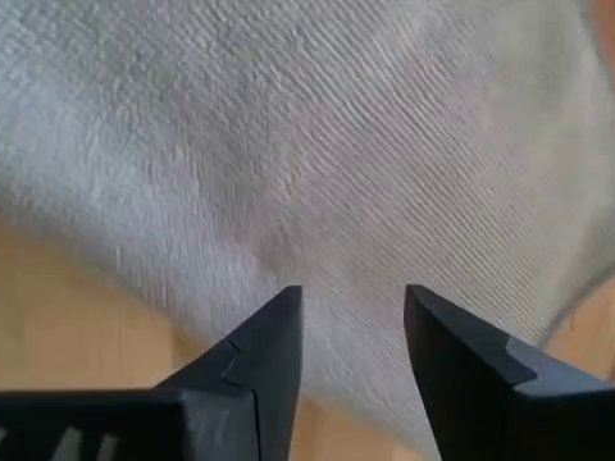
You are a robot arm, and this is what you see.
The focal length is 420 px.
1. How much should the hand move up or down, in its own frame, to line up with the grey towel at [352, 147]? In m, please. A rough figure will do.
up 0.04
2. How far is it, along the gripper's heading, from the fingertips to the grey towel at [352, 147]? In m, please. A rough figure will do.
0.03
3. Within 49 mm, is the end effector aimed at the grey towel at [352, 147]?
Yep
